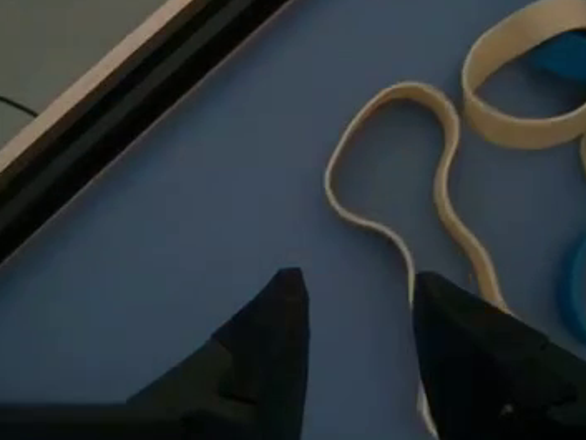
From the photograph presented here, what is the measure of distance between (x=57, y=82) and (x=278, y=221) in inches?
42.72

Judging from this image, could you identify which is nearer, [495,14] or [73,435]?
[73,435]

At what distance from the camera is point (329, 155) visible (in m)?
0.23

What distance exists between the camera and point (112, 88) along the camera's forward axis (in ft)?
0.74

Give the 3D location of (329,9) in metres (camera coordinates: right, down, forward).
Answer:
(0.017, -0.095, 0.238)

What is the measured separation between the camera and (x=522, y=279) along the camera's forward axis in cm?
20.7

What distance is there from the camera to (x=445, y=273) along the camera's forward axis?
211mm

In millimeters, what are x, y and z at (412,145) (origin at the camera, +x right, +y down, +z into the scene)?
(50, -31, 222)

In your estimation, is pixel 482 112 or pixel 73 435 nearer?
pixel 73 435

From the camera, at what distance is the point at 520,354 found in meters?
0.07

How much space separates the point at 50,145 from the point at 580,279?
0.718ft

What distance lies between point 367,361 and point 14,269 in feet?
0.51

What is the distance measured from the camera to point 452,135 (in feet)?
0.69

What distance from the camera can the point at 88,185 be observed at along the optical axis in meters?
0.24

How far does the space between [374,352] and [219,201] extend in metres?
0.09

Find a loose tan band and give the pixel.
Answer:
(395, 166)

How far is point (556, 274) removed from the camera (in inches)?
8.10

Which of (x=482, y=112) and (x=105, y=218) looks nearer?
(x=482, y=112)
